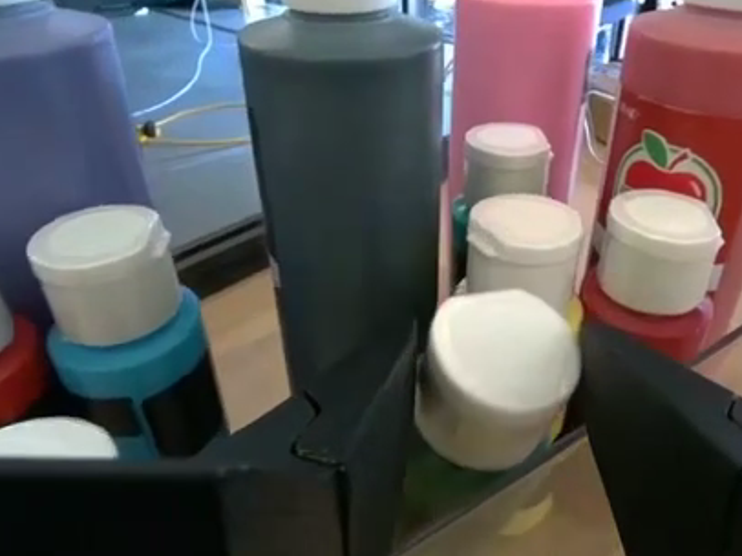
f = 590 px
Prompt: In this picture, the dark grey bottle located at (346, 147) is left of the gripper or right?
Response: left

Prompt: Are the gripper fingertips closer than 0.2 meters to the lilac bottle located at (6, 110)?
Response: Yes.

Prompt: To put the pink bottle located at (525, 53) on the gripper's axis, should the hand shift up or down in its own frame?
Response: up

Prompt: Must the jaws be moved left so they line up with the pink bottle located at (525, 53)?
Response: No.

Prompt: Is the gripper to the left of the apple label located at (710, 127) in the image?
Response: Yes.

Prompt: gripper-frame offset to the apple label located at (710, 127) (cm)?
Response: right by 5.7, up by 3.2, forward by 5.3

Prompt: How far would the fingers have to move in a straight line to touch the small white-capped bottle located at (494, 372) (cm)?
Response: 1.5

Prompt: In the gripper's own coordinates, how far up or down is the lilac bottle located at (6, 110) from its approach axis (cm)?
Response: up by 3.9

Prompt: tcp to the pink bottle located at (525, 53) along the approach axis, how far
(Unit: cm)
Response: 9.9

